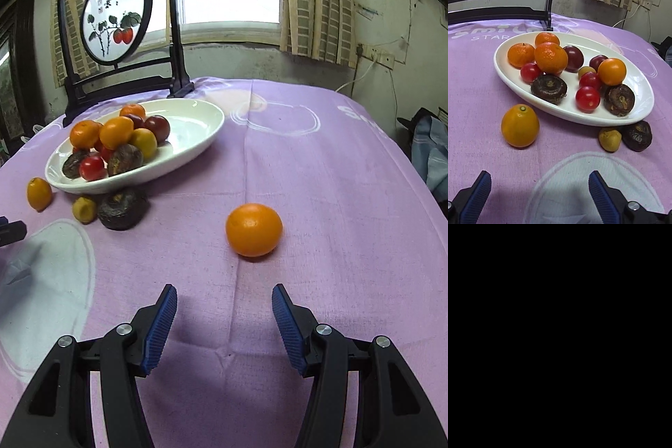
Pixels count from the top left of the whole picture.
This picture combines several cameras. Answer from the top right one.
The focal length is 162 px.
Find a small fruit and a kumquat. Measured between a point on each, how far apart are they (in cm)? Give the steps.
Small fruit: at (610, 140), depth ~ 16.0 cm
Kumquat: at (520, 125), depth ~ 13.9 cm
Difference in the image plane ~ 9.2 cm
Depth difference = 16.0 - 13.9 = 2.1 cm
Straight-line distance = sqrt(difference in the image plane**2 + depth difference**2) = sqrt(9.2**2 + 2.1**2) = 9.4 cm
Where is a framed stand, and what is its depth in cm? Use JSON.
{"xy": [489, 9], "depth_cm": 33.6}
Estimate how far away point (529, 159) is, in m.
0.156
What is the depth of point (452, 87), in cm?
20.4
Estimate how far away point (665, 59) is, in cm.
76.9
